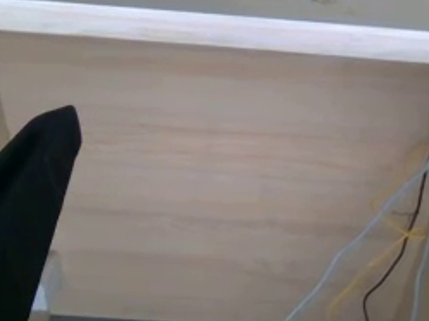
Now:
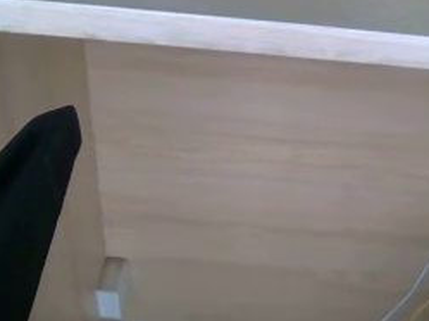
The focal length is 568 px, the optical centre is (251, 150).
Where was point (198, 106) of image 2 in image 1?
[105, 95]
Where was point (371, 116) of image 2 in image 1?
[276, 105]
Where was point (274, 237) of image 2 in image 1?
[196, 227]
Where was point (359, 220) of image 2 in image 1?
[277, 209]
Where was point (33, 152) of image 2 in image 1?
on the gripper
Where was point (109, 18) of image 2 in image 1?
out of view
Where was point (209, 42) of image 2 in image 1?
out of view
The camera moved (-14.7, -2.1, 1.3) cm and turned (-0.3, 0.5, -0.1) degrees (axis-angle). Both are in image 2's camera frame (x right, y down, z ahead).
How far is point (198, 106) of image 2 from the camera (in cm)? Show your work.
In image 1: (105, 95)
Lens distortion: small
Without the rotation = (105, 95) rotated by (0.3, -0.5, 0.1) degrees = (100, 92)
Disparity in x = 100 - 198 = -98 px
Pixels from centre = 100 - 251 = -151 px
Depth = (focal length × move right - pixels from centre × move ahead) / disparity = (568 × (-14.7) - (-151) × 1.3) / (-98) = (-8349.6 - (-196.3)) / (-98) = -8153.3 / (-98) = 83.2 cm
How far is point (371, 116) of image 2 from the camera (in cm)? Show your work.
In image 1: (276, 105)
Lens distortion: small
Without the rotation = (276, 105) rotated by (0.3, -0.5, 0.1) degrees = (271, 102)
Disparity in x = 271 - 371 = -100 px
Pixels from centre = 271 - 251 = 20 px
Depth = (focal length × move right - pixels from centre × move ahead) / disparity = (568 × (-14.7) - 20 × 1.3) / (-100) = (-8349.6 - 26) / (-100) = -8375.6 / (-100) = 83.8 cm
